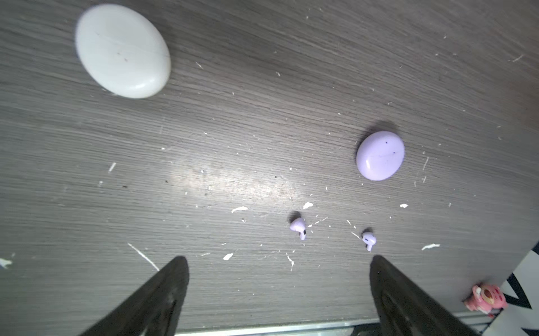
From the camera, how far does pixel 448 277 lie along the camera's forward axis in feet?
1.112

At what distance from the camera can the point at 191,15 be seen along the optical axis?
131mm

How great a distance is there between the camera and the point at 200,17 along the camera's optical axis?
13.2 cm

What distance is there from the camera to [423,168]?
231mm

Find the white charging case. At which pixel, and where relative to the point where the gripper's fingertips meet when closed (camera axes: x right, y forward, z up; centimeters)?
(122, 50), offset (-9.3, 2.1, 11.4)

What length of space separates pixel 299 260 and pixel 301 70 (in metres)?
0.209

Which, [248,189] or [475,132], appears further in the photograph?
[475,132]

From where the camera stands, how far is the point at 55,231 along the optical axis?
163mm

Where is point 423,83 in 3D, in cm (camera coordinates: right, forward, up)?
(14.9, 18.9, 7.3)

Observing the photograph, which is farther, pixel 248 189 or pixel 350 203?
pixel 350 203

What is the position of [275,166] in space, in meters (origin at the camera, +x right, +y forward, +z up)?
(-0.001, 0.186, -0.005)

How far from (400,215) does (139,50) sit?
31.4 cm

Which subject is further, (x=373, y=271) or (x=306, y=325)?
(x=306, y=325)

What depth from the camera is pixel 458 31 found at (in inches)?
6.99

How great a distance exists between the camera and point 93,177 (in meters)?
0.154

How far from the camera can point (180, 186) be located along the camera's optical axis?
173 millimetres

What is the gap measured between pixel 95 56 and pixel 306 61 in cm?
14.3

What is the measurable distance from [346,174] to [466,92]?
0.154 meters
